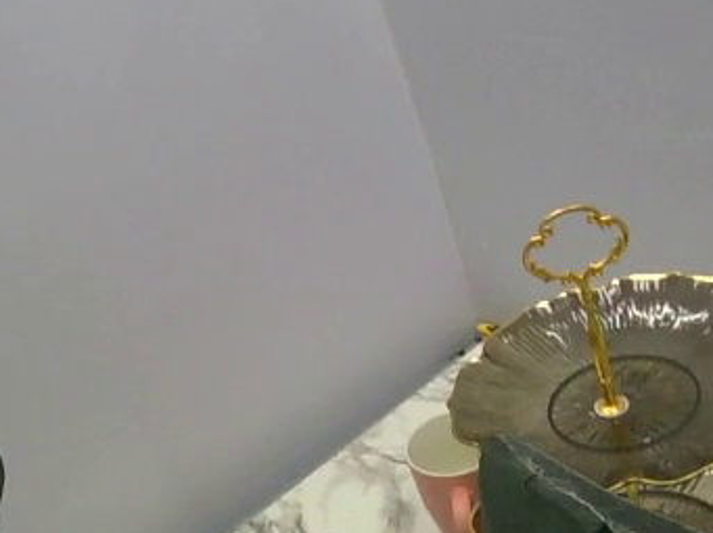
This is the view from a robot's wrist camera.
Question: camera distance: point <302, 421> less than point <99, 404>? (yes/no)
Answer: no

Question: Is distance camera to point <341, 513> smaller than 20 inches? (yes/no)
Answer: no

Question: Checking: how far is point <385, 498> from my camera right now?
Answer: 30.5 inches

